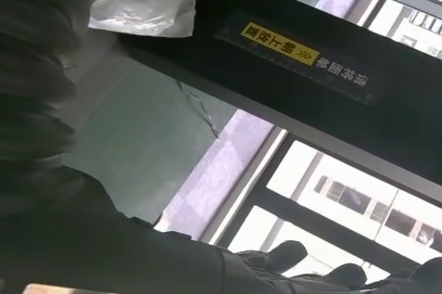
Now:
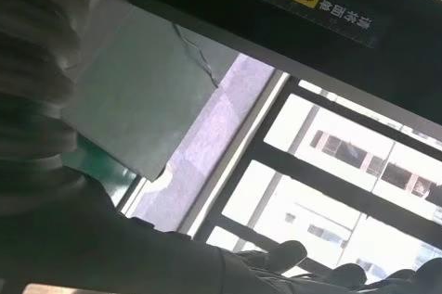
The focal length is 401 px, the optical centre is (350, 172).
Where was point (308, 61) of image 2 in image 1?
[304, 118]
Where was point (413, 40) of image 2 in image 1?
[411, 98]
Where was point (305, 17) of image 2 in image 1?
[303, 74]
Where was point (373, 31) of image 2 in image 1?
[370, 89]
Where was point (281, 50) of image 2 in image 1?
[278, 107]
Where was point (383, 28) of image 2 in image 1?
[379, 85]
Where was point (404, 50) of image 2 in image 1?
[401, 108]
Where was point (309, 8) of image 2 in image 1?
[307, 66]
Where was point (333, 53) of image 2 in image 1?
[329, 110]
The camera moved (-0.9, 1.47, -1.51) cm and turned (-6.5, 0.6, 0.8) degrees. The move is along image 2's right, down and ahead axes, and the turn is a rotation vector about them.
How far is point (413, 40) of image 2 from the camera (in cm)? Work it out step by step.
Same point in image 1: (411, 98)
Lens distortion: small
With the camera's turn undone = (411, 98) rotated by (6.5, -0.6, -0.8) degrees = (407, 49)
Shift in y = 49 - 40 = 9 px, too small to triangulate
Estimated depth ≈ 42.4 cm
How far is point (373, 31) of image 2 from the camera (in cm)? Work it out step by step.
Same point in image 1: (370, 89)
Lens distortion: small
With the camera's turn undone = (370, 89) rotated by (6.5, -0.6, -0.8) degrees = (365, 40)
Shift in y = 40 - 31 = 9 px, too small to triangulate
Estimated depth ≈ 42.5 cm
